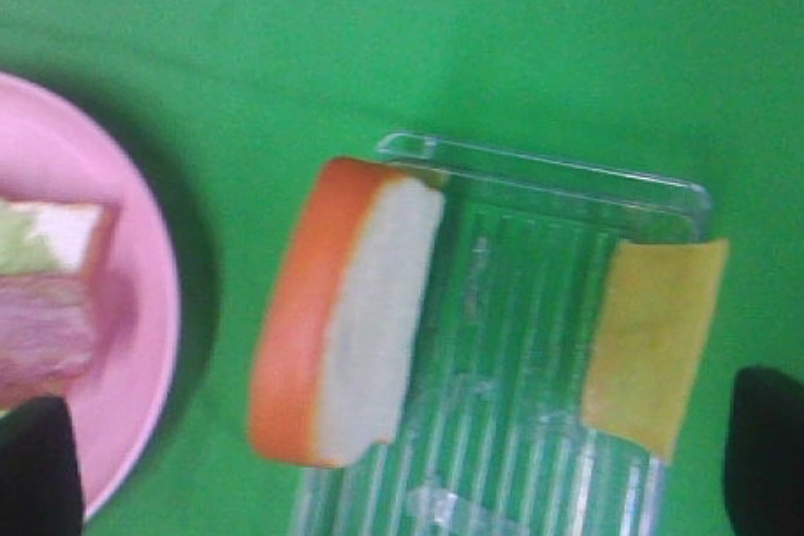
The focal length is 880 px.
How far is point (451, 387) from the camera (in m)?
0.382
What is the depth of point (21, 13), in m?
0.395
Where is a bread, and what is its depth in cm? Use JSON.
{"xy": [352, 310], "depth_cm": 26.2}
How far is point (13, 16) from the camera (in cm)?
39.5
